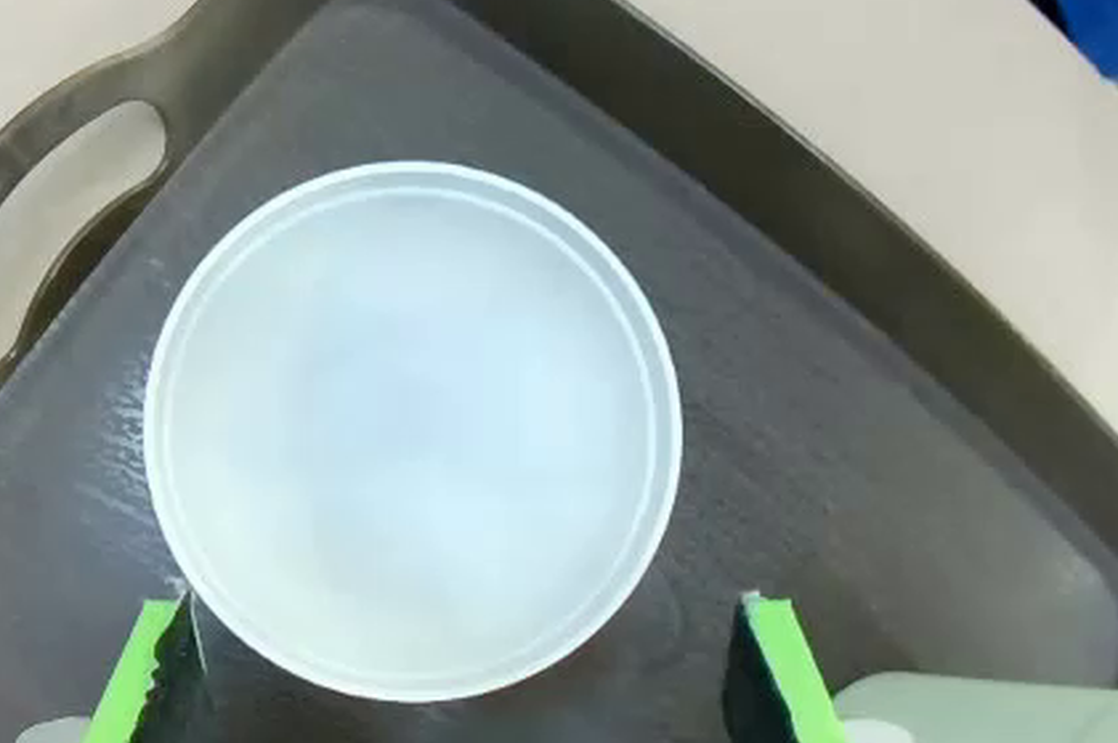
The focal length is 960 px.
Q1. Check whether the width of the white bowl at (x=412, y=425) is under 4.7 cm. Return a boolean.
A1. False

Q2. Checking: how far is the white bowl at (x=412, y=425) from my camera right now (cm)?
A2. 24 cm

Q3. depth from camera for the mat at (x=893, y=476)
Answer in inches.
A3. 11 in

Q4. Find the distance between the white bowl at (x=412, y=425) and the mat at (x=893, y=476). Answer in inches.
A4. 6 in

